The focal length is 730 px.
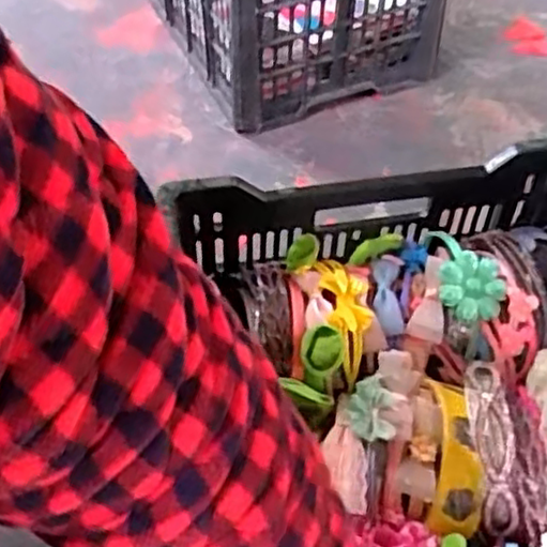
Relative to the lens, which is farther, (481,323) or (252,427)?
(481,323)

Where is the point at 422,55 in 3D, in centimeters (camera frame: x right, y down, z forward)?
(22.8, -33.5, 109.5)

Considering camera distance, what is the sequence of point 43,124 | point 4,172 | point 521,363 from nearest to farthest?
point 4,172, point 43,124, point 521,363

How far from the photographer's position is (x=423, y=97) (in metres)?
1.10

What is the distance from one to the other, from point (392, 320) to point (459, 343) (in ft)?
0.21

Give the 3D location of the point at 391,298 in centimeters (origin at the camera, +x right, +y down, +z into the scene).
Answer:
(10.4, 2.0, 66.0)

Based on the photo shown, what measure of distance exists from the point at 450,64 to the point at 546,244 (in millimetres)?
560

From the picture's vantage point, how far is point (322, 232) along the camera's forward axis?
2.290 feet

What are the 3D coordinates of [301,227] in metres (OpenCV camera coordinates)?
(0.026, -0.045, 0.691)

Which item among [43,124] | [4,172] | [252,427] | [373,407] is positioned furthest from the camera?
[373,407]

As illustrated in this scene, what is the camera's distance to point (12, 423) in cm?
19.7

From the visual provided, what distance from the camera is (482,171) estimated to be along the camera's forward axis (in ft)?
2.24

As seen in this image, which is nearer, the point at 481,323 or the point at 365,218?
the point at 481,323

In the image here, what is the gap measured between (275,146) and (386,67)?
0.22 m

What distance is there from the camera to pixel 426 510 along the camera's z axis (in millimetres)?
568

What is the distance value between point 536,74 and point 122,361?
43.02 inches

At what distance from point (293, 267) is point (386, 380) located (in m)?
0.14

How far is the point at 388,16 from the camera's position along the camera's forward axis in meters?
1.03

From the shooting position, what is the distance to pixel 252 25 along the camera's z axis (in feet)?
3.13

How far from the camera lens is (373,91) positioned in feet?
3.57

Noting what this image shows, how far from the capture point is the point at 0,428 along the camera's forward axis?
7.78 inches

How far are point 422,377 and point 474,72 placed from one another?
2.239 ft
